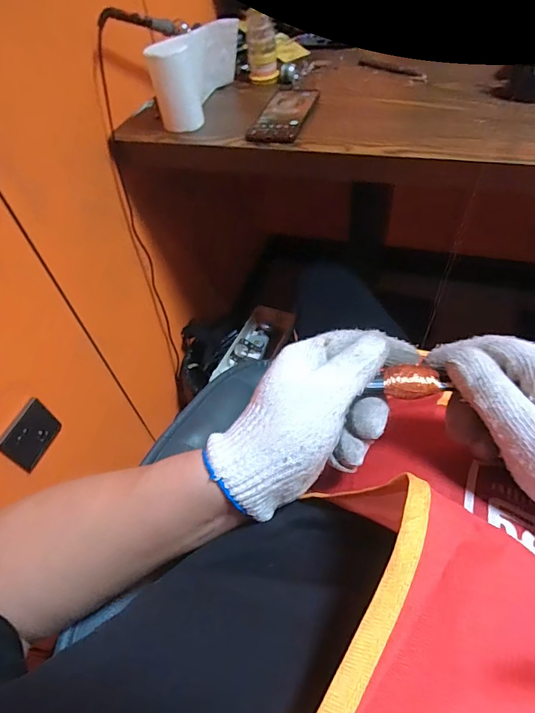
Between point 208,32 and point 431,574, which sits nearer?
point 431,574

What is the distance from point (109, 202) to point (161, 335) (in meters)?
0.319

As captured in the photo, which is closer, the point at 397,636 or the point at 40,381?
the point at 397,636

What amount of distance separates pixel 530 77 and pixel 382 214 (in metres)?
0.399

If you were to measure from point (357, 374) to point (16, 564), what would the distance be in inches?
10.03

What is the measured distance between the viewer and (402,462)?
0.305 metres

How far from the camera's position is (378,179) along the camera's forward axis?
0.912 meters

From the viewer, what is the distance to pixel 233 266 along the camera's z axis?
1.032 metres

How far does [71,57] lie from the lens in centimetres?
53.8

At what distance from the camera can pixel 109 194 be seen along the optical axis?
2.166 feet

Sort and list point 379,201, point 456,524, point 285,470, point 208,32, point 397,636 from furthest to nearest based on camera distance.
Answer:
point 379,201 > point 208,32 > point 285,470 > point 456,524 > point 397,636

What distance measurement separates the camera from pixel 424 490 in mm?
198

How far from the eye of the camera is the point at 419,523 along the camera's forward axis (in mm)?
186

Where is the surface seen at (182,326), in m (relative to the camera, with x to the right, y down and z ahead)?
(-0.197, -0.071, 0.989)

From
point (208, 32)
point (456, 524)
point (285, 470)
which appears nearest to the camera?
point (456, 524)

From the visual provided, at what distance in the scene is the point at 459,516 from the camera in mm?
195

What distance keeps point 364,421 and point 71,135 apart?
55.8 cm

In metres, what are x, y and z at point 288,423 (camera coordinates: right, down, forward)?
(0.013, 0.040, 0.254)

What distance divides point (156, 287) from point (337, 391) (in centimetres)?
66.8

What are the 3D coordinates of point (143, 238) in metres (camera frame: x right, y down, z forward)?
(-0.228, -0.218, 0.780)

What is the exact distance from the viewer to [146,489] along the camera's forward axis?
0.279 meters

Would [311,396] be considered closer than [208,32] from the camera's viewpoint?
Yes

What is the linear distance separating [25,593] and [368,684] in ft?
0.758
